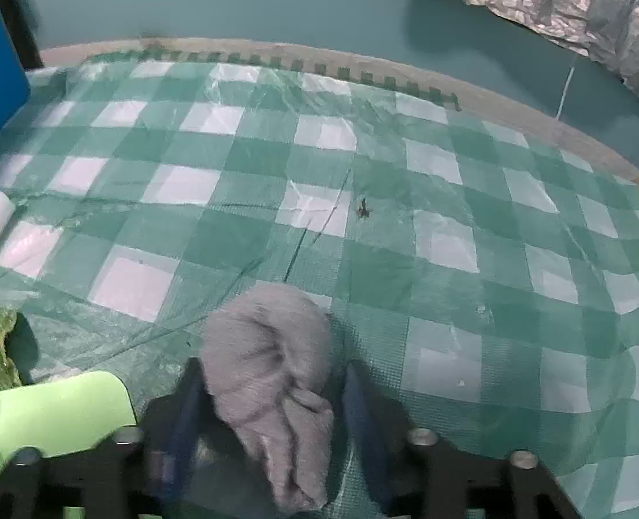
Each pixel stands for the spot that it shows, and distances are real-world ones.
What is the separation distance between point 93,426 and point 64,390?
20 mm

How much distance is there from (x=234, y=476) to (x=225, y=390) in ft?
0.119

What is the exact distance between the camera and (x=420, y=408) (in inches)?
4.86

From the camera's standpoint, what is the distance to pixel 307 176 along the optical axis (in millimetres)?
178

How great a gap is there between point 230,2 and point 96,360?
942 mm

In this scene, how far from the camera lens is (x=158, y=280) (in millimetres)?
139

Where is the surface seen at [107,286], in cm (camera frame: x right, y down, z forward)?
(-9.1, 1.1, 13.4)

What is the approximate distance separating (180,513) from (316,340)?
7.8cm

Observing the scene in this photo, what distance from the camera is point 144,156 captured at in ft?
0.578

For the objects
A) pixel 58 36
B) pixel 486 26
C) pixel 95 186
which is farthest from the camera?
pixel 58 36

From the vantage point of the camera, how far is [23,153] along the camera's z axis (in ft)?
0.568

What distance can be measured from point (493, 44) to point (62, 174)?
91.9 cm

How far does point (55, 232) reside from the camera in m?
0.144

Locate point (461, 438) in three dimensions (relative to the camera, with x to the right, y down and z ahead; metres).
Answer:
(0.057, 0.068, 0.118)

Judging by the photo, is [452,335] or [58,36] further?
[58,36]

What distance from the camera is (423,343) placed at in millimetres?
138

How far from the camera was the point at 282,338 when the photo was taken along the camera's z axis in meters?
0.103

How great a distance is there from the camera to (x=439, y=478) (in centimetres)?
6.2

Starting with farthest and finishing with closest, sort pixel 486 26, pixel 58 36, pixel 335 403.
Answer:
pixel 58 36
pixel 486 26
pixel 335 403

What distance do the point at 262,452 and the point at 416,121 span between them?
8.18 inches

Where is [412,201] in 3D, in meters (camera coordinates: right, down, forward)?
(0.048, -0.029, 0.177)

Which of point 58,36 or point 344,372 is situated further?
point 58,36

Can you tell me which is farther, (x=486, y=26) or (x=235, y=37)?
(x=235, y=37)
